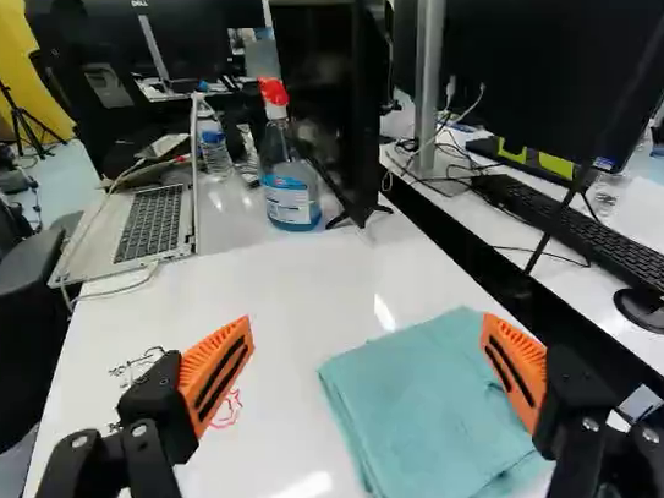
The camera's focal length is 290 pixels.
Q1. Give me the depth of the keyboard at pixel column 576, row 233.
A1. 19.6 inches

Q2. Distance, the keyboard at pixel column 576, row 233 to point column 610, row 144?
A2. 6.2 inches

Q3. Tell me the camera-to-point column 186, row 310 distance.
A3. 18.4 inches

